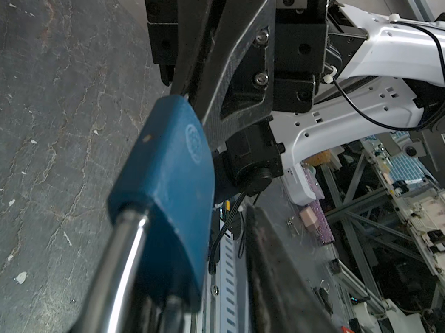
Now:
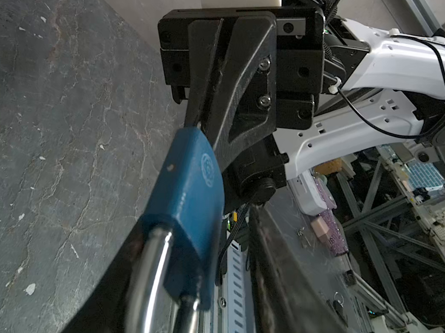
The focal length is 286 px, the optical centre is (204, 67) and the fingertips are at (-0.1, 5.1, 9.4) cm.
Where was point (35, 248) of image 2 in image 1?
[27, 235]
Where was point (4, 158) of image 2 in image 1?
out of view
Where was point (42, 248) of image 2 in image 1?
[34, 235]
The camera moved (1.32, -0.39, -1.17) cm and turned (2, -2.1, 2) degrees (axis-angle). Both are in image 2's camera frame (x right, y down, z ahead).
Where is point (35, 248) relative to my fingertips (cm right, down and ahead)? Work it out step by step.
Same point in image 1: (27, 235)
Lens distortion: small
Without the rotation = (27, 235) rotated by (-2, 2.1, -2) degrees = (44, 251)
Parallax in x = 44 - 35 = 9 px, too small to triangulate
Depth by eye ≈ 25.4 cm
Right of the camera ≈ -15.0 cm
Down from the camera ≈ 15.1 cm
Offset = (right, down, depth) - fingertips = (-15.0, 15.1, 25.4) - (-0.1, 5.1, 9.4) = (-14.9, 10.0, 16.0) cm
Between the fingers? no
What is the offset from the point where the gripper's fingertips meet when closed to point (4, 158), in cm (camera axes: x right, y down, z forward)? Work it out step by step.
Same point in image 1: out of view, so can't triangulate
Depth by eye ≈ 27.7 cm
Right of the camera ≈ -19.4 cm
Down from the camera ≈ 8.3 cm
Offset = (right, down, depth) - fingertips = (-19.4, 8.3, 27.7) - (-0.1, 5.1, 9.4) = (-19.3, 3.2, 18.3) cm
Between the fingers? no
